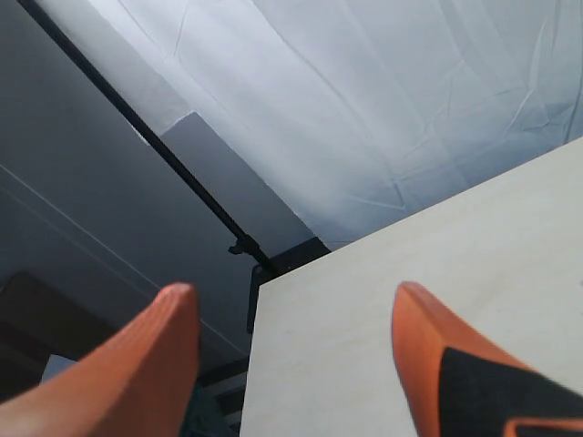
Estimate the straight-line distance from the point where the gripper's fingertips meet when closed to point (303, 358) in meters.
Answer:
0.610

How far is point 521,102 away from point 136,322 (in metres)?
0.756

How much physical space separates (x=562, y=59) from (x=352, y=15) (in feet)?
1.048

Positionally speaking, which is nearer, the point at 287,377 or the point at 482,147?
the point at 287,377

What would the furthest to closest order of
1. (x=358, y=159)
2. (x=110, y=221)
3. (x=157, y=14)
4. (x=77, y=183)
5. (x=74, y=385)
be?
(x=110, y=221) → (x=77, y=183) → (x=358, y=159) → (x=157, y=14) → (x=74, y=385)

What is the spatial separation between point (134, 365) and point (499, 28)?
2.314ft

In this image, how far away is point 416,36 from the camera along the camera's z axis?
0.653 m

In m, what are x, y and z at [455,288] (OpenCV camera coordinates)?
(0.224, 0.123, 0.614)

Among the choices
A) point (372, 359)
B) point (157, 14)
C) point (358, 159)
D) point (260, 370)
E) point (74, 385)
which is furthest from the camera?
point (358, 159)

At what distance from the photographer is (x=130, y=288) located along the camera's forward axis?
4.167 ft

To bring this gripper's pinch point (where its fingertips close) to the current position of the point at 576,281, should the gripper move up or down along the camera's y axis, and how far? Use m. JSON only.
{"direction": "down", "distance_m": 0.065}

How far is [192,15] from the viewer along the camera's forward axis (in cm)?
66.3

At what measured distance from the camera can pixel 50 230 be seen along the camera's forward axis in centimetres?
113.5

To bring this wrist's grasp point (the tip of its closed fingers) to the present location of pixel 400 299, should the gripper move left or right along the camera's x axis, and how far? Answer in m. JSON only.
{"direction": "right", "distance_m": 0.025}

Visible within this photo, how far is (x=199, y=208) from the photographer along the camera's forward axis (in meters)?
1.065

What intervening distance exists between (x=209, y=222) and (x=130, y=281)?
0.342 m

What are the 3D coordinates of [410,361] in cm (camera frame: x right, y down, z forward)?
(2.8, 3.8, 10.5)

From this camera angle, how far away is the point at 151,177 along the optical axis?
101.0 cm

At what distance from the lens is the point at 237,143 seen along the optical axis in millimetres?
797

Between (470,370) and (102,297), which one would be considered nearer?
(470,370)

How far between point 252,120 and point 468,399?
2.348 ft

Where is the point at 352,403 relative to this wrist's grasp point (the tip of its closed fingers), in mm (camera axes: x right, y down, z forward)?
(78, 235, 466)

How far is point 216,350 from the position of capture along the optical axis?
5.005 ft

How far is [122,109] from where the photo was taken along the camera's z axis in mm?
785

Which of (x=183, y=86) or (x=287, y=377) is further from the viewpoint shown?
(x=183, y=86)

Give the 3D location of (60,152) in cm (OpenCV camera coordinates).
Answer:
(-49.4, -9.7, 97.2)

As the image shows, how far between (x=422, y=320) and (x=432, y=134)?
2.304 feet
